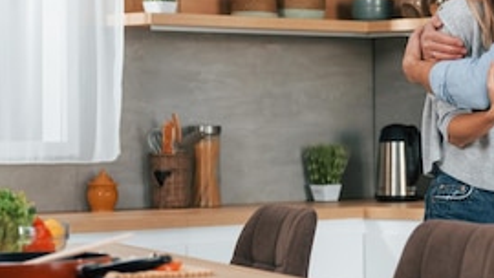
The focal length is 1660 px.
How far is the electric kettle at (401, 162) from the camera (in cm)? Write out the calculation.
Edges: (401, 123), (397, 201)
Physical size ≈ 26.6 cm
Size in the image = sqrt((401 - 397)^2 + (201 - 123)^2) = 78 px
Depth = focal length * physical size / size in the image = 1660 * 26.6 / 78 = 566.1 cm
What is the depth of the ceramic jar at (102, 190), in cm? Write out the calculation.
Edges: (102, 169), (102, 212)
Physical size ≈ 13.5 cm
Size in the image = 212 - 169 = 43 px
Depth = focal length * physical size / size in the image = 1660 * 13.5 / 43 = 521.2 cm
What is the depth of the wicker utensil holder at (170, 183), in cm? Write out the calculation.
Edges: (170, 154), (170, 209)
Physical size ≈ 17.7 cm
Size in the image = 209 - 154 = 55 px
Depth = focal length * physical size / size in the image = 1660 * 17.7 / 55 = 534.2 cm
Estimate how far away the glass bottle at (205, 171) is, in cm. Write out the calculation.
Edges: (206, 124), (207, 208)
Physical size ≈ 27.3 cm
Size in the image = sqrt((207 - 206)^2 + (208 - 124)^2) = 84 px
Depth = focal length * physical size / size in the image = 1660 * 27.3 / 84 = 539.5 cm
